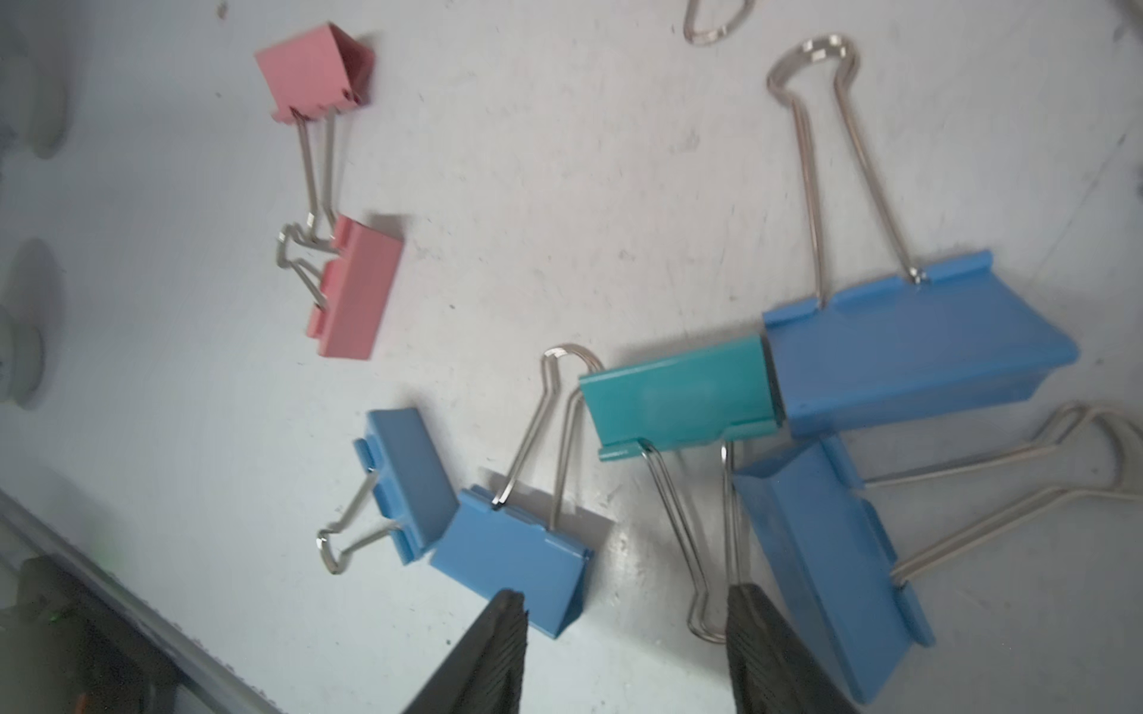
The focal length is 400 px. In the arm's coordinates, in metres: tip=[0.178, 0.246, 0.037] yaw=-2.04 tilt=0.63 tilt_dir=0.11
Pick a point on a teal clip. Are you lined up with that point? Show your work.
Teal clip: at (676, 391)
Where the gripper would land if it went straight down: (637, 561)
Offset right in the picture ≈ 0.014 m
Offset up in the picture ≈ 0.046 m
Picture right, in the arm's axes = (cos(yaw), sin(yaw)) = (cos(-2.04), sin(-2.04)) = (-0.452, -0.892)
Picture up, in the arm's axes = (-sin(yaw), cos(yaw)) = (0.892, -0.452)
Move = offset right * picture right + offset up * picture up = 0.014 * (-0.452, -0.892) + 0.046 * (0.892, -0.452) = (0.035, -0.033) m
Target = tip + move = (0.178, 0.246) + (0.035, -0.033) = (0.213, 0.213) m
Length of the move = sqrt(0.035^2 + (-0.033)^2) = 0.048 m
Lined up (within 0.02 m)? 0.048 >= 0.02, so no
